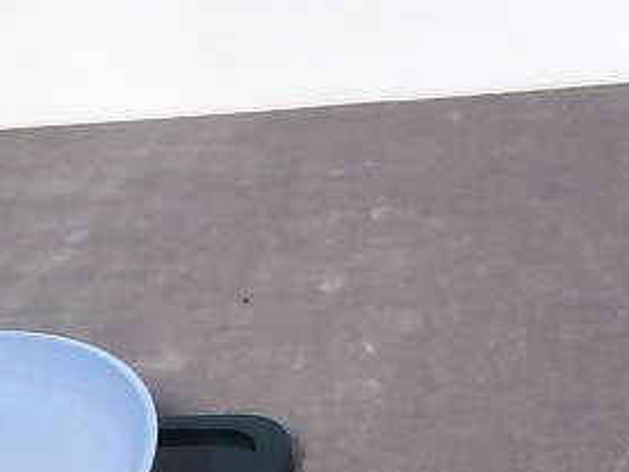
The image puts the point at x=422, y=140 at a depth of sixty-four centimetres.
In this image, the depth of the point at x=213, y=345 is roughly forty-four centimetres.
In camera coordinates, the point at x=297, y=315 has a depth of forty-six centimetres.
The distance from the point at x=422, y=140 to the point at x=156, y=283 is twenty-one centimetres.
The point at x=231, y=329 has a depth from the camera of forty-five centimetres.
